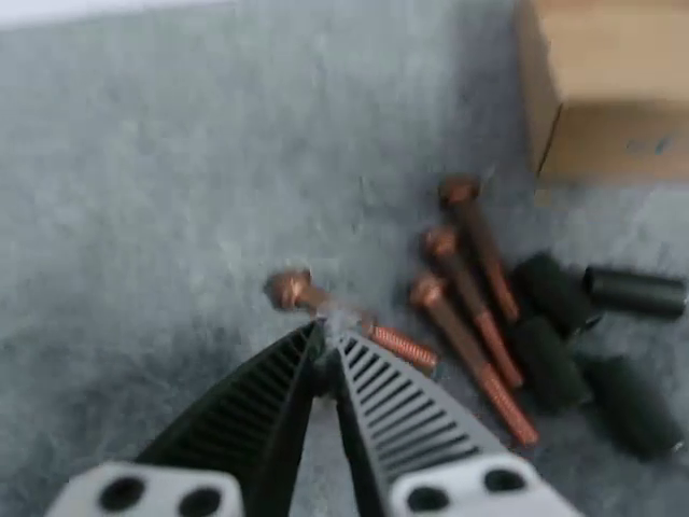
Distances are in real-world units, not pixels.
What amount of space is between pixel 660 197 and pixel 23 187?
32.5cm

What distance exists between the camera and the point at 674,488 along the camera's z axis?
0.160 m

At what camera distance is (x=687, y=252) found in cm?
20.6

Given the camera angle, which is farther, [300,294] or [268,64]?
[268,64]

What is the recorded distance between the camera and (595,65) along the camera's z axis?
278 millimetres

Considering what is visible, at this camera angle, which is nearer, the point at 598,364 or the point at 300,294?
the point at 598,364

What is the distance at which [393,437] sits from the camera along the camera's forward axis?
90 mm

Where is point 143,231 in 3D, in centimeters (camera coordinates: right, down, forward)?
(-10.0, -1.3, 24.2)

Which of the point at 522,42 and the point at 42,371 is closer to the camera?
the point at 42,371

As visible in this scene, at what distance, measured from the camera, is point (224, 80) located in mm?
306

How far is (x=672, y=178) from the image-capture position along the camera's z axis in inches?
8.69

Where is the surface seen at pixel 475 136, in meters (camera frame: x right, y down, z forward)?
(0.069, -0.064, 0.257)

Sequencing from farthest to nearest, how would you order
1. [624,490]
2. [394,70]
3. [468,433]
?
[394,70] → [624,490] → [468,433]

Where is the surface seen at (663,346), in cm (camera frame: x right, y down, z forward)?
(12.1, 3.4, 18.5)

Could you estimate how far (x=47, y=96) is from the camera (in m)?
0.315

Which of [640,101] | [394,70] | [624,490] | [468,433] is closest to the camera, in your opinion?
[468,433]

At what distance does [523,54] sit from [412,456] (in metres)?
0.244

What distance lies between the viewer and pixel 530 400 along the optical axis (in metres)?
0.180

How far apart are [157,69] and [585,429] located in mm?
313

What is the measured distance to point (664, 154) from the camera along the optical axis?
0.209 meters

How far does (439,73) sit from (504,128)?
5.9 cm

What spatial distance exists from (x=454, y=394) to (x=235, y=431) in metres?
0.113

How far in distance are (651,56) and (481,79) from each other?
0.097 m
